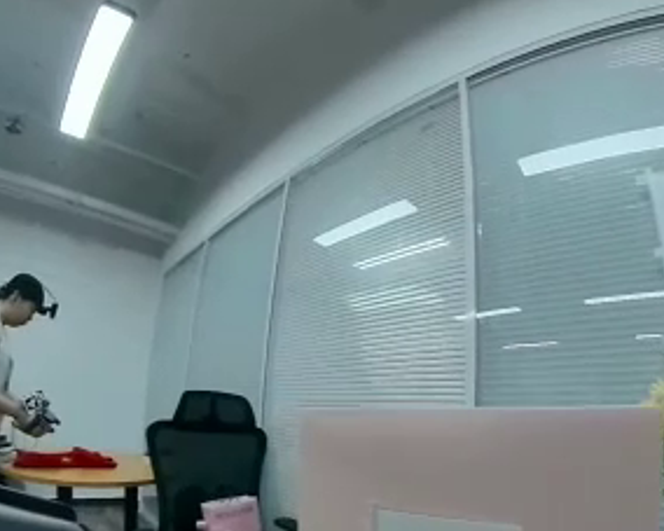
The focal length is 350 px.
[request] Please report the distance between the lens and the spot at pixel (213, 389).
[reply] 80.2 inches
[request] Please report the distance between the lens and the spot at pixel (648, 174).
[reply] 28.6 inches
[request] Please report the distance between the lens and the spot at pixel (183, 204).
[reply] 142.7 inches
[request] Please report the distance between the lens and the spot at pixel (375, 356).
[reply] 46.6 inches
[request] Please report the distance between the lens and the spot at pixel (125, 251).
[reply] 137.6 inches
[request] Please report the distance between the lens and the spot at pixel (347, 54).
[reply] 84.1 inches
